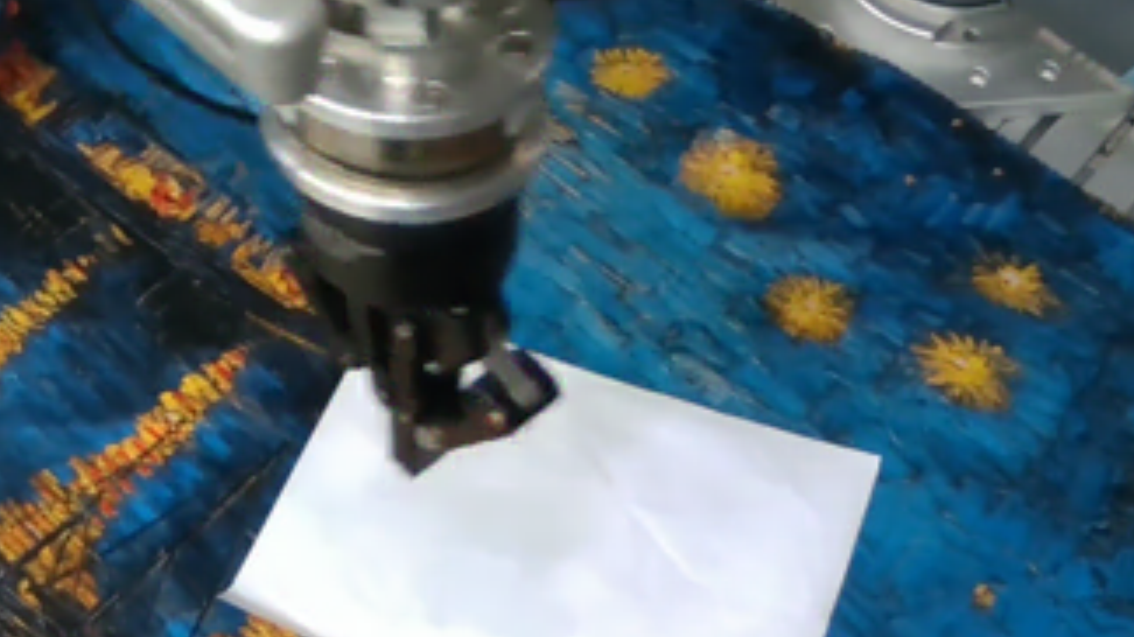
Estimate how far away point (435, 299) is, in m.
0.528
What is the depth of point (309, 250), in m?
0.526
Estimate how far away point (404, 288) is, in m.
0.521
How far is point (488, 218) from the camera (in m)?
0.516
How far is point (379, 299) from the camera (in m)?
0.525
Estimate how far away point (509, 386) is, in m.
0.559
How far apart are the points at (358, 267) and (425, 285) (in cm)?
2.2
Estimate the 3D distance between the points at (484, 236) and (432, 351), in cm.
5.8
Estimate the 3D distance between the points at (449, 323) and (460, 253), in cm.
3.3
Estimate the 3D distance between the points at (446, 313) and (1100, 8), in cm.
51.6
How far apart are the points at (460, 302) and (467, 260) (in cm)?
1.8
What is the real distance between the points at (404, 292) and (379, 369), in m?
0.083
